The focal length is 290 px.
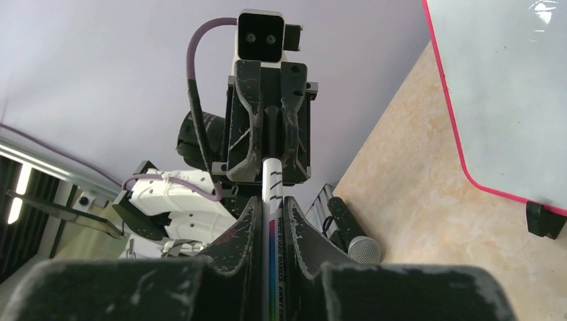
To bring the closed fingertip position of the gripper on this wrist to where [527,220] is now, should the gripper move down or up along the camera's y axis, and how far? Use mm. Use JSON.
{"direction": "down", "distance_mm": 33}

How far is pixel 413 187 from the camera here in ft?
1.549

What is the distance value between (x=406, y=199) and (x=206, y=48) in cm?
55.4

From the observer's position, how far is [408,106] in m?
0.599

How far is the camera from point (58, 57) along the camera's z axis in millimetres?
687

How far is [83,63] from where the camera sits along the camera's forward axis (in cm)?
69.3

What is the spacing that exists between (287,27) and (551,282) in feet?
1.053

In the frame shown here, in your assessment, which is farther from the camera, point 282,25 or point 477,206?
point 477,206

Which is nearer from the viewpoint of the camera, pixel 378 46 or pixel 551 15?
pixel 551 15

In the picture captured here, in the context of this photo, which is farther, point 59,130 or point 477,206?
point 59,130

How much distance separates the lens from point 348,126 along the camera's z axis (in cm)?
76.8

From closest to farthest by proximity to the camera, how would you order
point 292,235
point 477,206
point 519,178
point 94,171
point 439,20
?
point 292,235 < point 519,178 < point 439,20 < point 477,206 < point 94,171

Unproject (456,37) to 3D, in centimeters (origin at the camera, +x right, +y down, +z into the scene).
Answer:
(17.1, -12.4, 28.3)

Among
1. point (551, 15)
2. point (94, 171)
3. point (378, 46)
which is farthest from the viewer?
point (94, 171)

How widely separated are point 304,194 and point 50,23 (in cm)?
75.2

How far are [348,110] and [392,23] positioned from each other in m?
0.224

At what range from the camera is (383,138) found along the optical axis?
25.18 inches

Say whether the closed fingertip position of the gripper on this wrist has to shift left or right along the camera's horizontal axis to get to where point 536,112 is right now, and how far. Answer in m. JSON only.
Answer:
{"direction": "right", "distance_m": 0.211}

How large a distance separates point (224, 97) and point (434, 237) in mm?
558

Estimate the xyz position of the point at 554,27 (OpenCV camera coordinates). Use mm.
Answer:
(192, -95, 203)

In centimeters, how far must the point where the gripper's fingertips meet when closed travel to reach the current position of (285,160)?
2.6

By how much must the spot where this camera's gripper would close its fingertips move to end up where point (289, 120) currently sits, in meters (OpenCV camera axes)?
(0.007, -0.044, 0.011)

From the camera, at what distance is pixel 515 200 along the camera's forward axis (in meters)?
0.286

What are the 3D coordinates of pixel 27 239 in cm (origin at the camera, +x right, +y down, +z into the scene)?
(-273.9, 82.6, 305.6)

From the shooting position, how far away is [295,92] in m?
0.221

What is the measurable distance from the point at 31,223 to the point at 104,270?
4.082m

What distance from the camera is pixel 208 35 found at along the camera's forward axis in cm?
68.0
